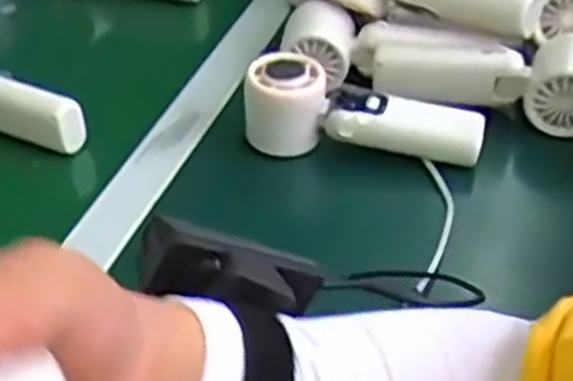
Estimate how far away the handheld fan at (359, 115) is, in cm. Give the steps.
Edges: (244, 103), (484, 117)
Physical size ≈ 16.8 cm
Size in the image = sqrt((484 - 244)^2 + (117 - 103)^2) = 240 px
Focal length ≈ 820 px
Distance from the camera = focal length * physical size / size in the image = 820 * 16.8 / 240 = 57.4 cm
